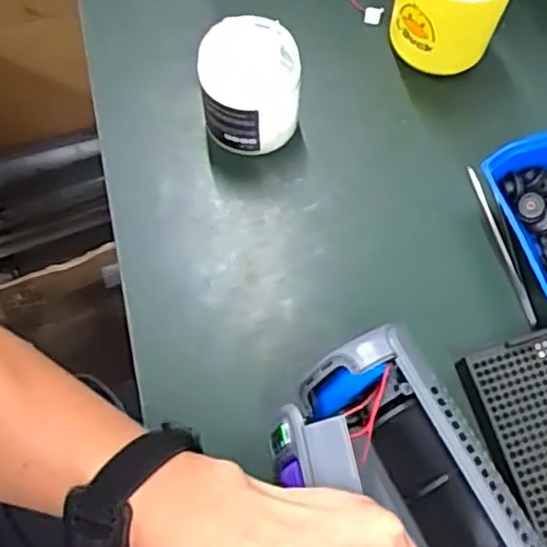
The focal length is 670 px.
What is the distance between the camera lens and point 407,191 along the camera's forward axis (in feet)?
1.724

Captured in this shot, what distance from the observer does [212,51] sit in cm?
49.4

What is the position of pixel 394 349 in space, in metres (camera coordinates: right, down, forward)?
(0.070, 0.043, 0.388)

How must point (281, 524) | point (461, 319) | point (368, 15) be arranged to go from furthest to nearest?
point (368, 15)
point (461, 319)
point (281, 524)

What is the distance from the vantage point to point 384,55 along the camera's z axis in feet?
1.912

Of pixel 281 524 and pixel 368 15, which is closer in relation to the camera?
pixel 281 524

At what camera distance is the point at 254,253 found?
0.503 m

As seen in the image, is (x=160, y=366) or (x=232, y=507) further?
(x=160, y=366)

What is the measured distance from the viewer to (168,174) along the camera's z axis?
532mm

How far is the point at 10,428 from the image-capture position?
0.367 m

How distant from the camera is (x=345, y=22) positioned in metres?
0.601

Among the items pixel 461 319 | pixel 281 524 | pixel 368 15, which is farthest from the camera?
pixel 368 15

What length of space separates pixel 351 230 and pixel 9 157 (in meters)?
0.995

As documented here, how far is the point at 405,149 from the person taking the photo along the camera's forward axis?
54.6 centimetres

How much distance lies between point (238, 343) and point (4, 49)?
91.8 centimetres

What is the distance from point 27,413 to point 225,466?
0.352ft

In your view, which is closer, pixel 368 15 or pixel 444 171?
pixel 444 171

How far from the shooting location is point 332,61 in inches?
23.10

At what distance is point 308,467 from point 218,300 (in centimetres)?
15.0

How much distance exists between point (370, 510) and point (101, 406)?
15.4 cm

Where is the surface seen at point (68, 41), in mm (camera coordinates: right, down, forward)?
(-344, -396, 1144)

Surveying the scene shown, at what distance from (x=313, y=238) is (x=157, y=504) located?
0.767ft

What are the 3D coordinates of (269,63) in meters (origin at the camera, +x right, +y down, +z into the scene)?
(-0.003, -0.163, 0.507)
